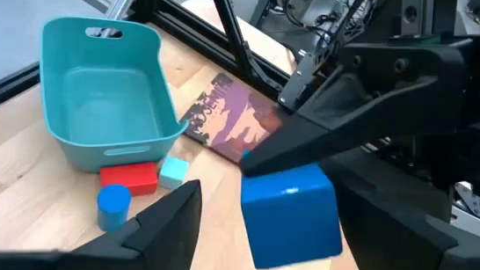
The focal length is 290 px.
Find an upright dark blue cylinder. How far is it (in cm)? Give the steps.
Position in the image: (113, 203)
Edge pixels: (98, 208), (128, 208)
Apparent span = 128 − 98 = 30 px
Actual span ≈ 2.9 cm
Depth = focal length × actual span ÷ apparent span = 290 × 2.9 ÷ 30 = 28.0 cm
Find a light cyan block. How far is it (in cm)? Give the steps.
Position in the image: (172, 171)
Edge pixels: (160, 170), (184, 176)
Apparent span = √((184 − 160)² + (176 − 170)²) = 25 px
Actual span ≈ 3.0 cm
Depth = focal length × actual span ÷ apparent span = 290 × 3.0 ÷ 25 = 34.8 cm
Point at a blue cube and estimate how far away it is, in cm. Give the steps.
Position in the image: (293, 215)
Edge pixels: (245, 225), (337, 207)
Apparent span = √((337 − 245)² + (225 − 207)²) = 94 px
Actual span ≈ 3.0 cm
Depth = focal length × actual span ÷ apparent span = 290 × 3.0 ÷ 94 = 9.3 cm
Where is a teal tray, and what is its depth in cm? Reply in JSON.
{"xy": [66, 45], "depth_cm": 37.3}
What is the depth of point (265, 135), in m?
0.467
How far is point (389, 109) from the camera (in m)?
0.104
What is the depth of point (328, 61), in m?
0.479
